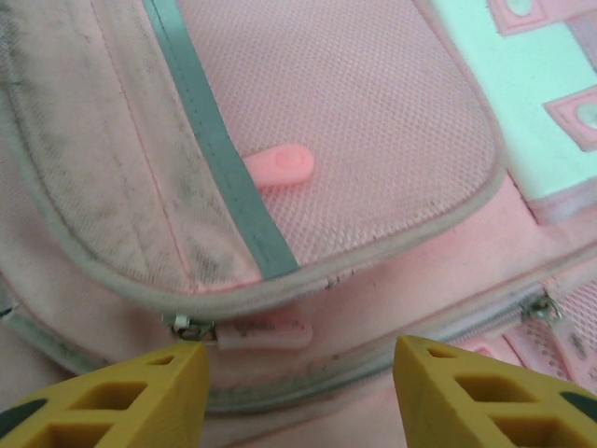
does the camera sit more than 0.2 meters from pixel [451, 411]
Format: JSON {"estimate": false}
camera to pixel [514, 86] distance pls
Measure in meters. Format: JSON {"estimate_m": 0.144}
From where the camera stands, is pixel [591, 135] or pixel [162, 413] closer? Format: JSON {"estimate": "pixel [162, 413]"}
